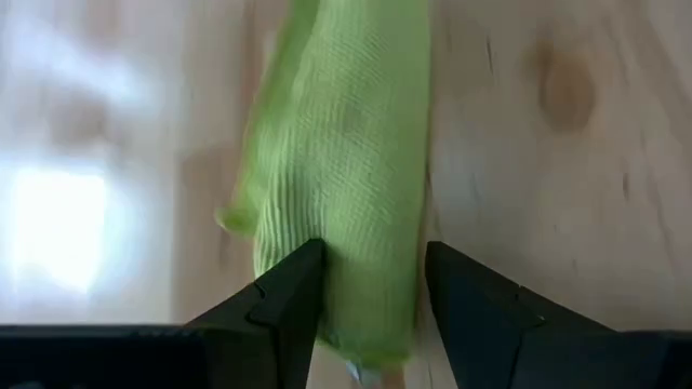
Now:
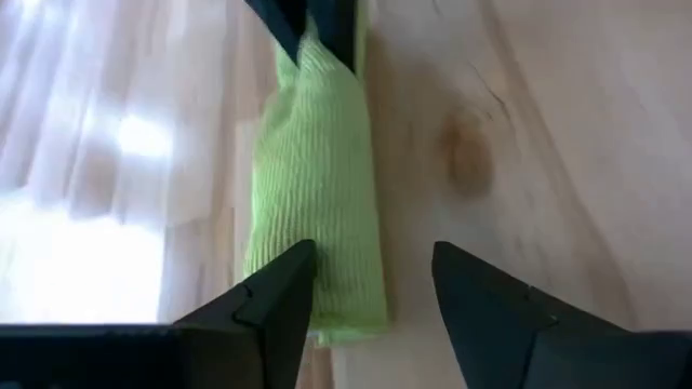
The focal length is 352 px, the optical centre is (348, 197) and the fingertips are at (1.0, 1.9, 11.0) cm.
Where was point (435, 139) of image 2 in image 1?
[524, 61]
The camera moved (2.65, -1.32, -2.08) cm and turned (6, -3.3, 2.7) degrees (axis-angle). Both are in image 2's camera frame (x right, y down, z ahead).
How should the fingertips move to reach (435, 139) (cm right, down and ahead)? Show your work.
Same point in image 1: (524, 61)
Lens distortion: small
With the camera's turn undone = (524, 61) rotated by (-6, 3.3, -2.7) degrees = (537, 90)
Shift in x = 537 - 435 = 102 px
Pixels from centre = 537 - 348 = 189 px
Depth = (focal length × move right - pixels from centre × move ahead) / shift = (352 × 2.65 - 189 × (-2.08)) / 102 = (932.8 - (-393.12)) / 102 = 1325.92 / 102 = 13.0 cm
Right of the camera = (x - centre x) × depth / focal length = (435 - 348) × 13.0 / 352 = 3.2 cm
Down from the camera = (y - centre y) × depth / focal length = (139 - 197) × 13.0 / 352 = -2.1 cm
Offset = (right, down, depth) - fingertips = (3.2, -2.1, 13.0) - (1.0, 1.9, 11.0) = (2.2, -4.0, 2.0) cm
Between the fingers? no
